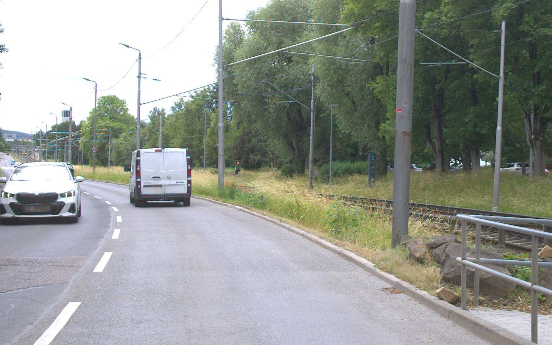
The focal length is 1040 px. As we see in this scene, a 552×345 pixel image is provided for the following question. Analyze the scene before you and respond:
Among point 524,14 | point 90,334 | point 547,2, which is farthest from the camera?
point 524,14

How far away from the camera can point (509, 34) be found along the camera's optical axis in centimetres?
4679

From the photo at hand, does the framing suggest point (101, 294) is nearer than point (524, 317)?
No

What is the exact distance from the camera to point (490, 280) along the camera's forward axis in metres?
10.5

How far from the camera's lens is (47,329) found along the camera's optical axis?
9.28 metres

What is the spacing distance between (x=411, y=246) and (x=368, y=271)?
72cm

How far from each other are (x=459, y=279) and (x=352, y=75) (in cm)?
6445

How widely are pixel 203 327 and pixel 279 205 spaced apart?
19.2 meters

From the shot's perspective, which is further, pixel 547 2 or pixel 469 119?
pixel 469 119

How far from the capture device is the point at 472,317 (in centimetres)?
939

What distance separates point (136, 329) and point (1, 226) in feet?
52.9

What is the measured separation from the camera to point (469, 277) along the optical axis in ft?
33.4

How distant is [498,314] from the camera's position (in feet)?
33.6

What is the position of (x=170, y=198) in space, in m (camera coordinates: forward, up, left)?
(33.27, -0.84, 3.41)

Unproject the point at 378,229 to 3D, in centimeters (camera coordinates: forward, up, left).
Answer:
(1772, -97, -175)

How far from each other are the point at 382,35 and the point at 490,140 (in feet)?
35.0

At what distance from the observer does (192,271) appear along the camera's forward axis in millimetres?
13897

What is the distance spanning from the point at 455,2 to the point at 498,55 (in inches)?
131

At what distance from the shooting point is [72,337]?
347 inches

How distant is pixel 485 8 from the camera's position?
48.5 meters

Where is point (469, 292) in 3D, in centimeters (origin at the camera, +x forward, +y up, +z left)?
(1012, -116, -189)

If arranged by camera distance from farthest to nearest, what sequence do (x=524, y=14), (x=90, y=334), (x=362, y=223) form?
(x=524, y=14), (x=362, y=223), (x=90, y=334)

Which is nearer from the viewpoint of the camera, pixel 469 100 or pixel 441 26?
pixel 441 26
